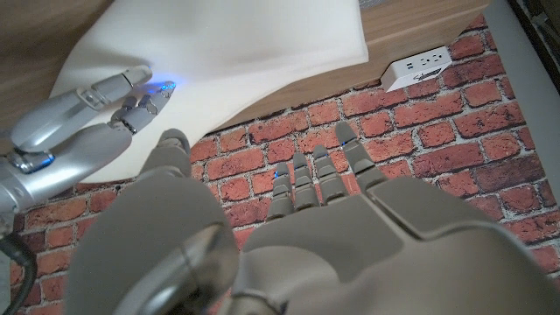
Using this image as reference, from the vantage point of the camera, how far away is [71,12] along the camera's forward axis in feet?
0.739

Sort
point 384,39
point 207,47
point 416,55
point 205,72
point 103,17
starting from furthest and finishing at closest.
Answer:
point 416,55 → point 384,39 → point 205,72 → point 207,47 → point 103,17

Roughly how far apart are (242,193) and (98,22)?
0.429m

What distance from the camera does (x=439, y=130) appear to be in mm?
542

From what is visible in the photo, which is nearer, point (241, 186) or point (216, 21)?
point (216, 21)

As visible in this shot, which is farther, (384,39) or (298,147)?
(298,147)

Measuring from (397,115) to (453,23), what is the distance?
21.0cm

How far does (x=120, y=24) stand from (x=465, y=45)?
831 millimetres

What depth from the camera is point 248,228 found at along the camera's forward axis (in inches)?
21.81

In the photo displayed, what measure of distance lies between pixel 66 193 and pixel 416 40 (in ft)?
3.545

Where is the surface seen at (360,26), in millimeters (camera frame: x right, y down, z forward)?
(143, -209, 326)

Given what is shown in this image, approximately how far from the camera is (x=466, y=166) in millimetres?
520

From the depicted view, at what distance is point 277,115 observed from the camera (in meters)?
0.598

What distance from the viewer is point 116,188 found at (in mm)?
622

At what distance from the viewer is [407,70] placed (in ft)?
1.615

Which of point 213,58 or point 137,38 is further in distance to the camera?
point 213,58

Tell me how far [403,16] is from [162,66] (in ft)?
1.431

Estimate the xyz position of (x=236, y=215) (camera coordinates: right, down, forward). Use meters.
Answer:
(-0.113, 0.141, 0.563)

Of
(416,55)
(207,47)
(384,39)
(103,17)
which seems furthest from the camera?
(416,55)

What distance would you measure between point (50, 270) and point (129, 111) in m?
0.682

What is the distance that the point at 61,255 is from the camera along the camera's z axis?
600mm

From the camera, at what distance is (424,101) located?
1.834 ft

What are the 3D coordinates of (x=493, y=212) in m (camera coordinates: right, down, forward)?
(0.560, 0.117, 0.500)
